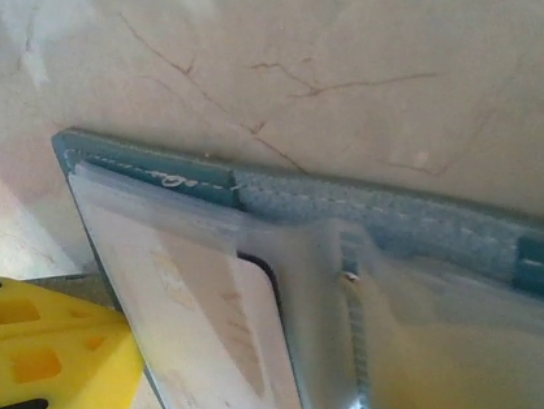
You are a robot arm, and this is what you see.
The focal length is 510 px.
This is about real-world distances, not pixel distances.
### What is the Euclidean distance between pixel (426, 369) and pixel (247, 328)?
My estimate is 3.0 centimeters.

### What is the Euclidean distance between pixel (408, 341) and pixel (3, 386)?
My estimate is 8.1 centimeters.

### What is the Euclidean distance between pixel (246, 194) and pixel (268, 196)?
My estimate is 0.4 centimeters.

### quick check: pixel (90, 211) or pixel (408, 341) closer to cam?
It looks like pixel (408, 341) is nearer.

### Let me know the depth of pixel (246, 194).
Somewhere near 8.0 centimeters.

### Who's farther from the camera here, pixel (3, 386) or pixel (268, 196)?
That's pixel (3, 386).

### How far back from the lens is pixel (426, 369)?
Approximately 6.8 centimeters.

